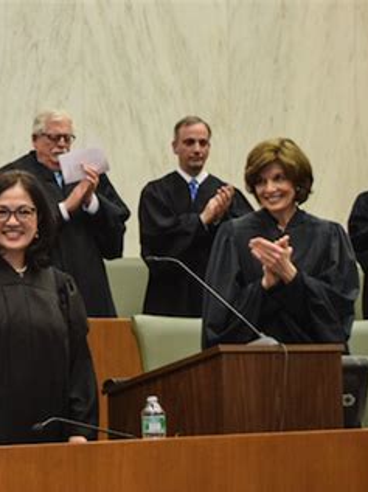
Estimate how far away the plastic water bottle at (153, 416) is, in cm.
487.9
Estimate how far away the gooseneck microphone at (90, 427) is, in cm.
468.0
